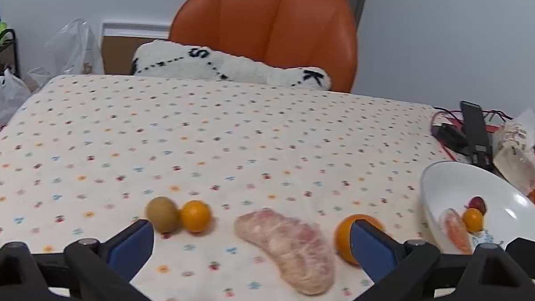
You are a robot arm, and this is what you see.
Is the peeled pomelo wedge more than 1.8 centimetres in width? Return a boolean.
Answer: true
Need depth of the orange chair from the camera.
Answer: ~83.7 centimetres
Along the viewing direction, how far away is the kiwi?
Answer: ~24.0 centimetres
